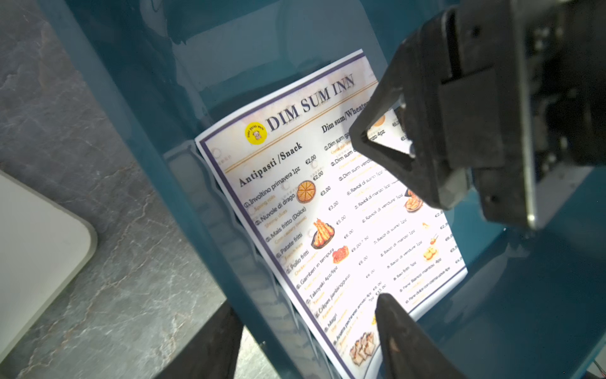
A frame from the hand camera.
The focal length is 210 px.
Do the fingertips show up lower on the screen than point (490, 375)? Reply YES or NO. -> NO.
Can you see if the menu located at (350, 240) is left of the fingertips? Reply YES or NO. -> NO.
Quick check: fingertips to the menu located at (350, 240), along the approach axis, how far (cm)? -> 6.7
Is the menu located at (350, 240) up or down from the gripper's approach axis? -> down
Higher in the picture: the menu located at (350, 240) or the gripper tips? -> The menu located at (350, 240).
